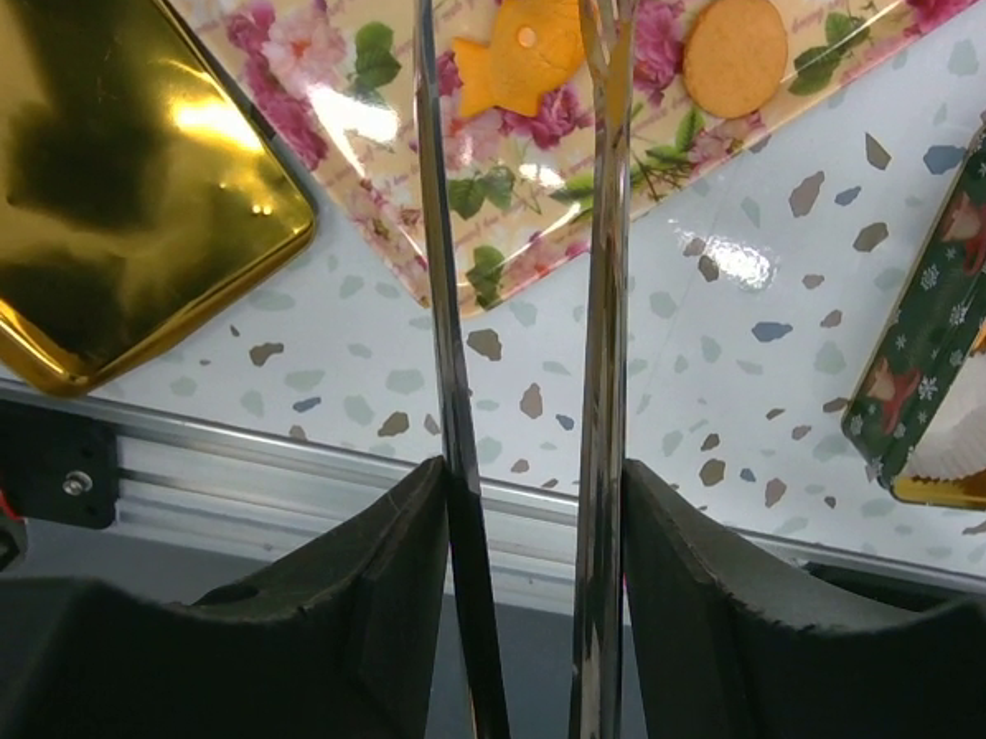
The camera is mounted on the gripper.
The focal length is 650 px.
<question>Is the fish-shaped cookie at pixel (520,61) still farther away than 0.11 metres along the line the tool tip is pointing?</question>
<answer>Yes.</answer>
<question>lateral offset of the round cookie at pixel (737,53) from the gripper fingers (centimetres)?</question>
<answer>7.7 centimetres right.</answer>
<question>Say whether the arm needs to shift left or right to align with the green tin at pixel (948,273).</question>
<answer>Right.</answer>
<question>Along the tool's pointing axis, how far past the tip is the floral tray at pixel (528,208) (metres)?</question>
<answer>Approx. 0.163 metres.</answer>
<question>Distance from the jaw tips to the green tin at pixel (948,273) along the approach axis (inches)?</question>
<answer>Approx. 5.5 inches.</answer>
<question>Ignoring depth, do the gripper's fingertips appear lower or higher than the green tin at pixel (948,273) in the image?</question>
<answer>Lower.</answer>
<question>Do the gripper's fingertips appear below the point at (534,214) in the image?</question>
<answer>Yes.</answer>
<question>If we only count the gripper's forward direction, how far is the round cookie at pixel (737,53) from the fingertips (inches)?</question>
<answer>Approx. 7.0 inches.</answer>
